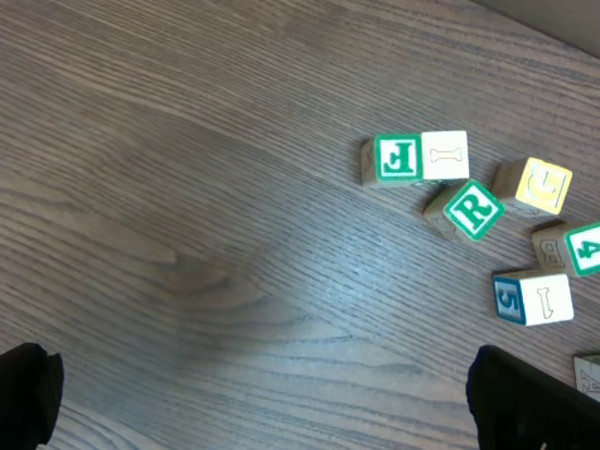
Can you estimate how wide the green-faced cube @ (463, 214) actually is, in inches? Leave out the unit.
1.6
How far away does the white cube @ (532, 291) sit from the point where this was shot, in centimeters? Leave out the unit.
25.2
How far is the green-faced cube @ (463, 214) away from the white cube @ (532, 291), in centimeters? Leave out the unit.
6.4
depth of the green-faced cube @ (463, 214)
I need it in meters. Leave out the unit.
0.255
